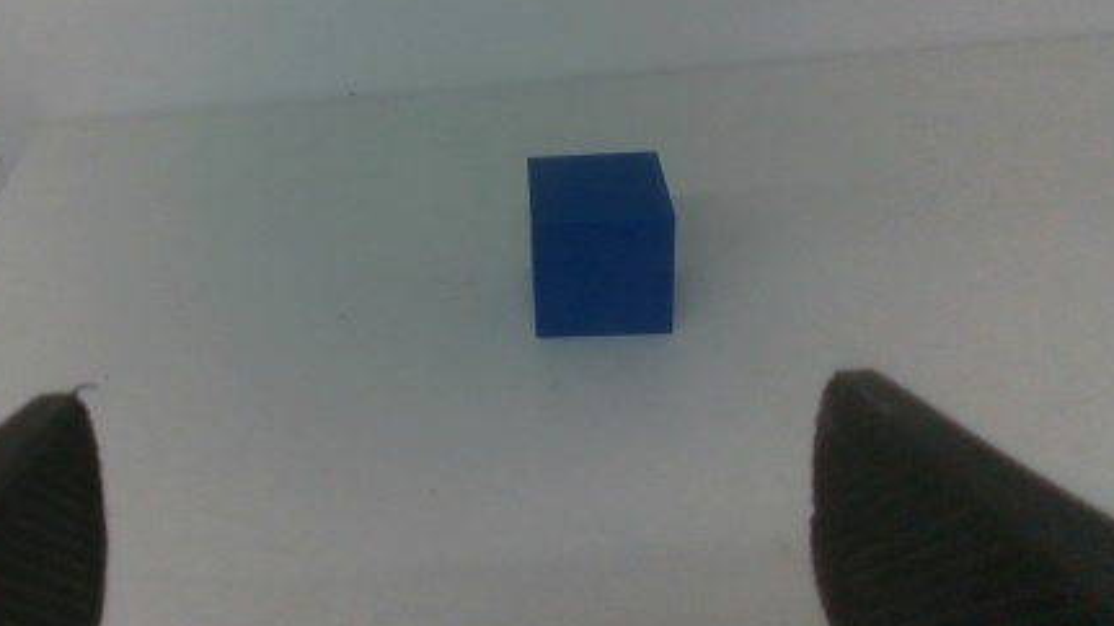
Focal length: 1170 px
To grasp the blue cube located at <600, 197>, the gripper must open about 5 cm.
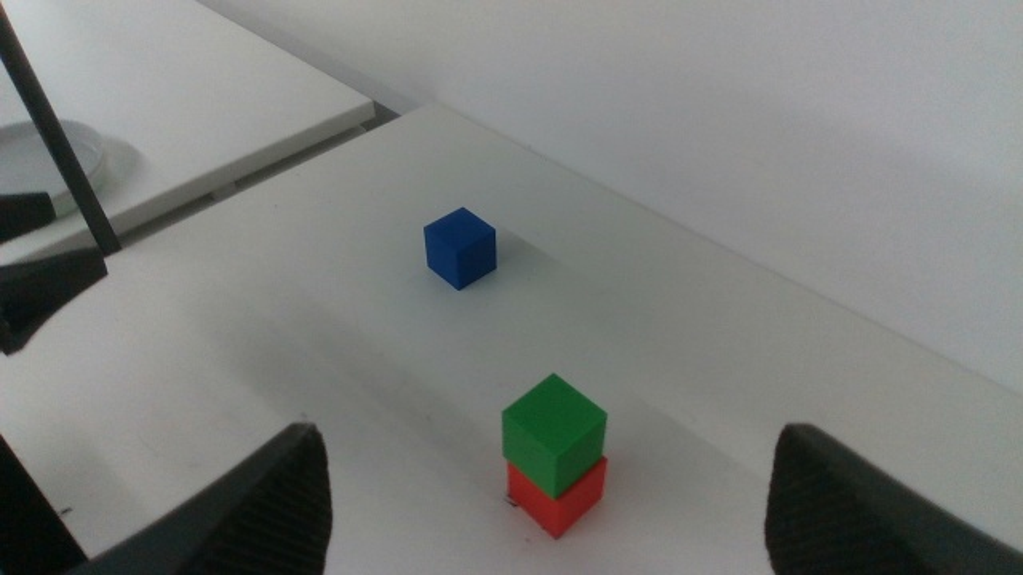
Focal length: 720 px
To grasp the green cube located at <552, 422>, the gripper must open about 7 cm.
